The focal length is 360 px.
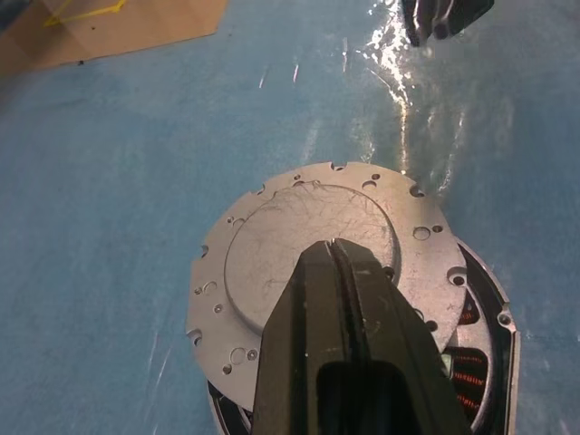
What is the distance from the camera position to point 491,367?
0.359 feet

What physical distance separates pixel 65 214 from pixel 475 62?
255 mm

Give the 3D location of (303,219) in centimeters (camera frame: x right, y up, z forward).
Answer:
(0.4, 0.0, 11.5)

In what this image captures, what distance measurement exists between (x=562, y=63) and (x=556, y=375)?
0.154m

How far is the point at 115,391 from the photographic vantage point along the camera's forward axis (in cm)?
14.7

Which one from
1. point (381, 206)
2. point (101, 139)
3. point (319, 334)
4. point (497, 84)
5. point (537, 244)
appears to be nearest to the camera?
point (319, 334)

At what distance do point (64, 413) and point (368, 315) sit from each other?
153 millimetres

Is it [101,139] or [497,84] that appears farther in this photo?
[101,139]

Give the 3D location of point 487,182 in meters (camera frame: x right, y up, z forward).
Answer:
(0.084, 0.016, 0.152)

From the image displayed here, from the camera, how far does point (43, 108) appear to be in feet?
0.969

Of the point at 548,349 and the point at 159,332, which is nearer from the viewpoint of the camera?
the point at 548,349

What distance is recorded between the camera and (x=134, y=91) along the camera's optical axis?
0.270 metres

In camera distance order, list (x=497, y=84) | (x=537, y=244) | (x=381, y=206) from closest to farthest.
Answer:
(x=381, y=206), (x=537, y=244), (x=497, y=84)

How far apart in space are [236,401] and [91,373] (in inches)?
3.97

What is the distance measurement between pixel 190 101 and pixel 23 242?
137 millimetres

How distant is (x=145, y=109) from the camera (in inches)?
9.94

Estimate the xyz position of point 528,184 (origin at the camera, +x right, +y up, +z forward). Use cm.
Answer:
(9.9, 1.5, 14.7)

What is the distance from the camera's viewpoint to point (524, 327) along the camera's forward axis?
12.0cm

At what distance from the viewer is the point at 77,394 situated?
151 millimetres

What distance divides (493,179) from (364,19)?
0.155 metres

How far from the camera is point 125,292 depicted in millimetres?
173

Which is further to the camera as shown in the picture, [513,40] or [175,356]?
[513,40]

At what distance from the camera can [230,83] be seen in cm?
24.1
